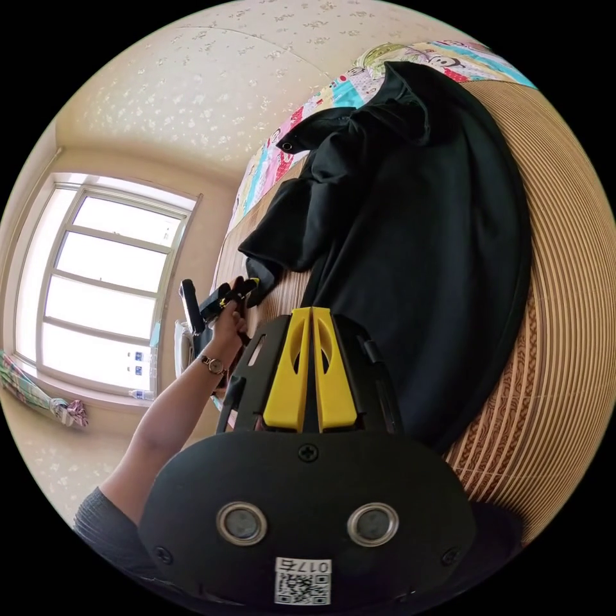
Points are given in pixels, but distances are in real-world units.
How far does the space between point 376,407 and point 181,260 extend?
170.0cm

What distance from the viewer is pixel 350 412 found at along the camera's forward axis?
0.061m

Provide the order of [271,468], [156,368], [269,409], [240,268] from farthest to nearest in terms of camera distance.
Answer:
[156,368] > [240,268] > [269,409] > [271,468]

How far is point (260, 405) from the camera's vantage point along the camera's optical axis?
0.063m

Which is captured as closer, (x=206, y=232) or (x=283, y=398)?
(x=283, y=398)

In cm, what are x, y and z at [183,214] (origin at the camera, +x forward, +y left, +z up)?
(139.7, 126.5, 102.2)

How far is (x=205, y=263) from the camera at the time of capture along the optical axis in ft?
4.547

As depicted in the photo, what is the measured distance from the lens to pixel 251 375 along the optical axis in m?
0.074

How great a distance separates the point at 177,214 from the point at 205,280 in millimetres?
856

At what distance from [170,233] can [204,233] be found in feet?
1.482

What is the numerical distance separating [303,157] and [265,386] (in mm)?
664

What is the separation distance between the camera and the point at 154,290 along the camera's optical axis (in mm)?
1286

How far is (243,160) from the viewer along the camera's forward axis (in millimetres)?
1161

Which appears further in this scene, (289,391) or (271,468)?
(289,391)

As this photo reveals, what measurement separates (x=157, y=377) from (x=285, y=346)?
1654 mm

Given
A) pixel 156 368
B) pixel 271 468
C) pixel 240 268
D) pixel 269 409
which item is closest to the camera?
pixel 271 468

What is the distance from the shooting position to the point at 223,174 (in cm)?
131.1

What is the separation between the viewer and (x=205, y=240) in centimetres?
137.5

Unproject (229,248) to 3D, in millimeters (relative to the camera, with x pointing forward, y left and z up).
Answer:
(867, 416, 358)

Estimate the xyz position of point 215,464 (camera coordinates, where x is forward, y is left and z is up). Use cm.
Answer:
(3.8, 2.7, -4.5)

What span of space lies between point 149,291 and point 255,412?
1871 mm

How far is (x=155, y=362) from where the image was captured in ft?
3.689
